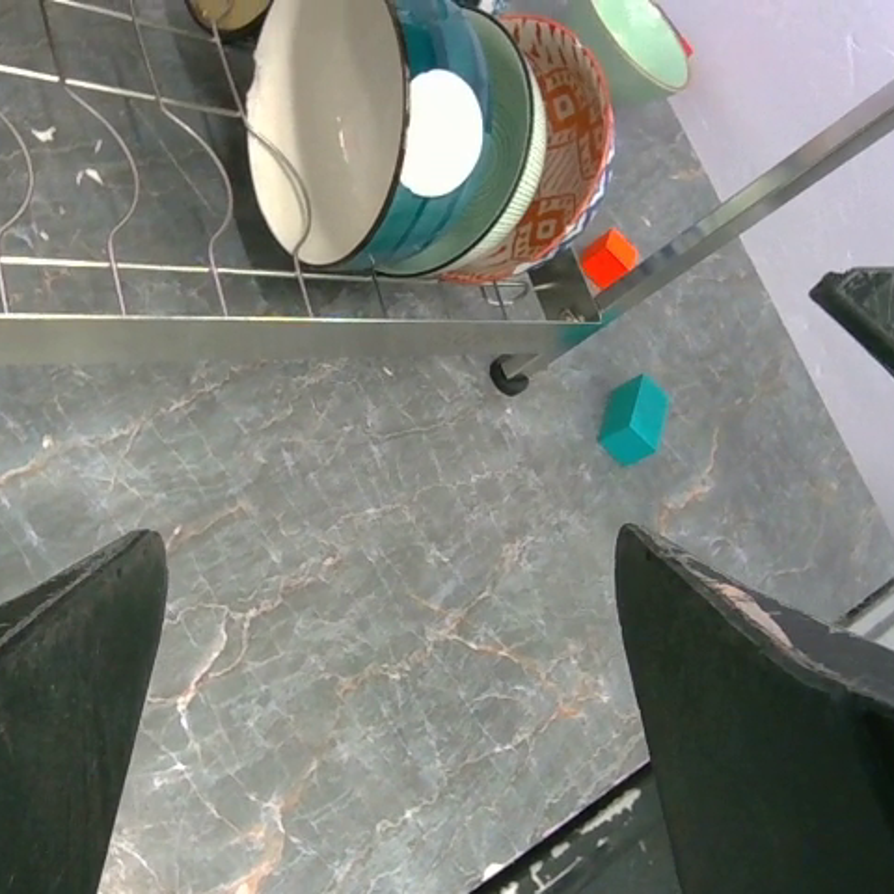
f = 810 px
So is the rack bar @ (673,261) left of the fingers, or right of them? Answer in a sentence. -> With respect to the fingers, the rack bar @ (673,261) is located on the right.
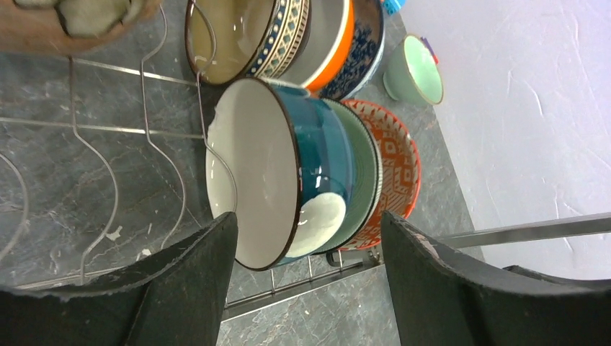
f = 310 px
So is the pale green bowl @ (408,75) left of the fingers, or right of them? Answer in a sentence. -> With respect to the fingers, the pale green bowl @ (408,75) is located on the right.
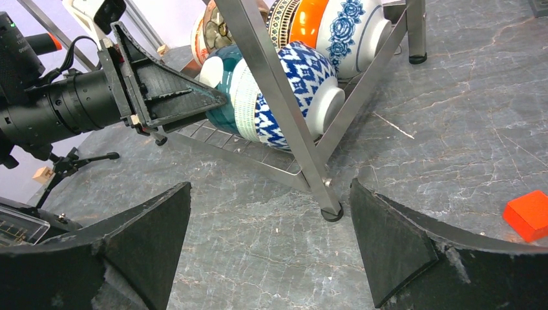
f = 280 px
So is the orange bowl @ (299,32) left of the fingers, or right of them? Answer in a sentence. -> With respect to the fingers, the orange bowl @ (299,32) is located on the right.
